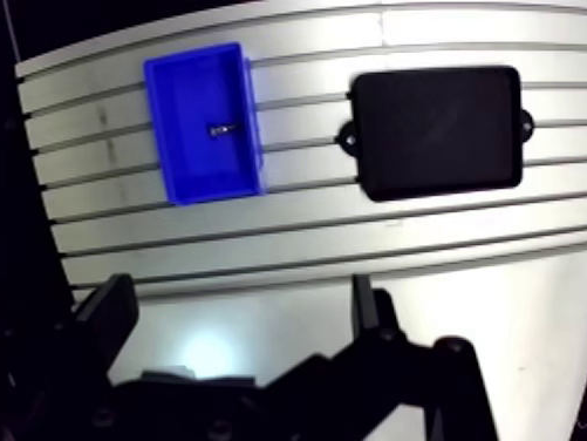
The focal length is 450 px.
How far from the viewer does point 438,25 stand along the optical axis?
1.527 ft

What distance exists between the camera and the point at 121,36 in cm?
48.1

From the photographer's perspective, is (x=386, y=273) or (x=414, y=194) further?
(x=386, y=273)

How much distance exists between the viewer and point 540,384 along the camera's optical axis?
0.612m

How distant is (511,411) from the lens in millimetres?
632

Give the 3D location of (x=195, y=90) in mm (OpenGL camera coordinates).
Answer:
(-115, 150, -499)

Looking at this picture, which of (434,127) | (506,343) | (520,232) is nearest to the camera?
(434,127)

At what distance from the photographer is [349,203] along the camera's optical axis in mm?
540

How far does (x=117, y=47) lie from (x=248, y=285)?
0.347 m

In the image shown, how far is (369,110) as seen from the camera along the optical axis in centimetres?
49.8

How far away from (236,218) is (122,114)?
19.3 cm

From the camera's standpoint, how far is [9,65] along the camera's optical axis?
4.508ft

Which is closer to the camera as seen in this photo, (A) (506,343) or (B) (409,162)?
(B) (409,162)

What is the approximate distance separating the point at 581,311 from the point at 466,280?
21.3 centimetres

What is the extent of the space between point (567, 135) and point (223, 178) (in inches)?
17.40

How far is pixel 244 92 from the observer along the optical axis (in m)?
0.434

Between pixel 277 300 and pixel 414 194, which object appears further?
pixel 277 300

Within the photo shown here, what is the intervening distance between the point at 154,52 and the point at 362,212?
1.045 feet

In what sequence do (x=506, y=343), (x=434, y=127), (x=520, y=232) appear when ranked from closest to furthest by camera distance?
(x=434, y=127) < (x=520, y=232) < (x=506, y=343)

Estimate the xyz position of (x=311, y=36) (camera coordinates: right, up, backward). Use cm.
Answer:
(1.8, 20.7, -47.8)

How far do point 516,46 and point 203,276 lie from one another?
49.5cm

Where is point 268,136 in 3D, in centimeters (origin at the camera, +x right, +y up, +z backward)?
(-2.9, 9.7, -51.7)

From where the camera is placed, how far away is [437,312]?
0.567 metres
